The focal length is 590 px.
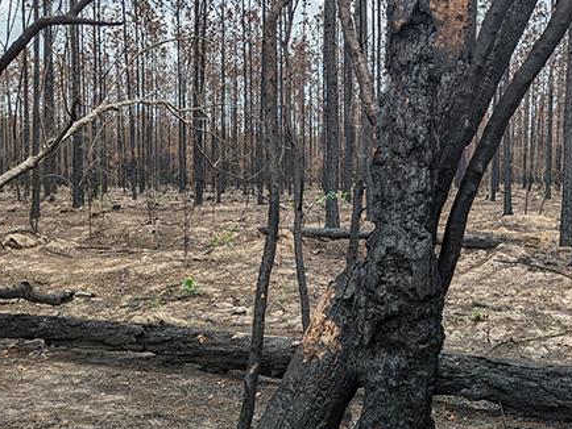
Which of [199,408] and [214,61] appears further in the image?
[214,61]

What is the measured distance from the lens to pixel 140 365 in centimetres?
582

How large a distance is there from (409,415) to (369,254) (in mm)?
644

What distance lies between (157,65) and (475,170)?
3157cm

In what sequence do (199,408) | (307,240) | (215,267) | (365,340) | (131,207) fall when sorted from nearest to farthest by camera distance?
(365,340), (199,408), (215,267), (307,240), (131,207)

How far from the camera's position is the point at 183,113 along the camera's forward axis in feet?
12.6

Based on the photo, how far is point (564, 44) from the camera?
22272 millimetres

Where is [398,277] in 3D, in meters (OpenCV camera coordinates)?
(0.43, 0.24, 2.23)

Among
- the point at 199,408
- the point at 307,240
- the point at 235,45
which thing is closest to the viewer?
the point at 199,408

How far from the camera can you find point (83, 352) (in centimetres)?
615

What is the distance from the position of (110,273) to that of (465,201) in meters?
8.72

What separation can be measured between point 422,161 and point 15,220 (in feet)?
55.7

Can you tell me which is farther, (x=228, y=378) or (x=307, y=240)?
(x=307, y=240)

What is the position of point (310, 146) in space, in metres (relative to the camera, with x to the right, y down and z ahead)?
(1.72, -4.60, 40.50)

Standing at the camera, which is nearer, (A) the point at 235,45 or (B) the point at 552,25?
(B) the point at 552,25

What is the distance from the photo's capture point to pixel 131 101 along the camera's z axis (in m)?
2.72

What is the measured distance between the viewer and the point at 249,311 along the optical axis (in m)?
7.62

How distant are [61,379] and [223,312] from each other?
253 centimetres

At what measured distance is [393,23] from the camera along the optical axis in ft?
7.72

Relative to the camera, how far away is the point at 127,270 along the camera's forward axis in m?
10.3

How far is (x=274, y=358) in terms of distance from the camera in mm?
5117

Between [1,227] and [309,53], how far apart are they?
58.9 ft

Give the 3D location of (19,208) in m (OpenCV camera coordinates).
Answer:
(-8.36, -0.17, 19.93)
